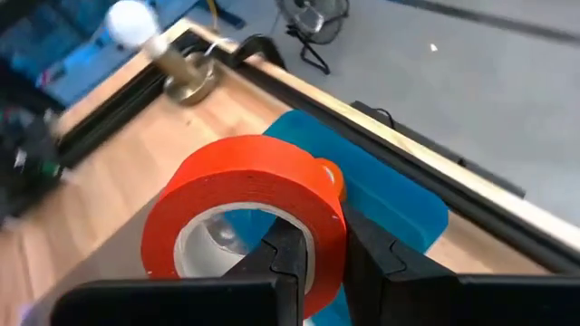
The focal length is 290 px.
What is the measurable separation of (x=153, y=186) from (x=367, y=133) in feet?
0.986

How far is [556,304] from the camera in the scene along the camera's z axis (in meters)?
0.036

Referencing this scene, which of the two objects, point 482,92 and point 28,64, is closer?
point 482,92

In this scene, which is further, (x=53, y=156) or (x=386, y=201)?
(x=53, y=156)

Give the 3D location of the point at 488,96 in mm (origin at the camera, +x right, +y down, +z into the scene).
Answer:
(857, -294, 1285)

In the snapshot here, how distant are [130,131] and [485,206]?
512 millimetres

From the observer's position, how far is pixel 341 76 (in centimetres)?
162.7

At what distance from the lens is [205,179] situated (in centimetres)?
7.5

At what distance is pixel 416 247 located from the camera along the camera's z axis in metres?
0.262

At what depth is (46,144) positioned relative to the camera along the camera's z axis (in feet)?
1.624

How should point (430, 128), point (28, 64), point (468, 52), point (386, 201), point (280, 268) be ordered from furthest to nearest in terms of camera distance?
point (28, 64), point (468, 52), point (430, 128), point (386, 201), point (280, 268)

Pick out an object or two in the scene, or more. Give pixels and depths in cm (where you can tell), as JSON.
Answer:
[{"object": "white bulb", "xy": [136, 22], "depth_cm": 38.5}, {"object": "red tape roll", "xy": [245, 213]}]

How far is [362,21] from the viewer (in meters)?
1.814

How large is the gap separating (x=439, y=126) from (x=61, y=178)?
4.329 feet

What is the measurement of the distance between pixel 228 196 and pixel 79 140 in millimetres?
564

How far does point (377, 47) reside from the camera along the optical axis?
1.660 metres

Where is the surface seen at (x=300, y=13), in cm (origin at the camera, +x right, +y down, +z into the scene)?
(2.5, -77.8, 151.2)

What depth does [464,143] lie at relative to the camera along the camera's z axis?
1211 millimetres
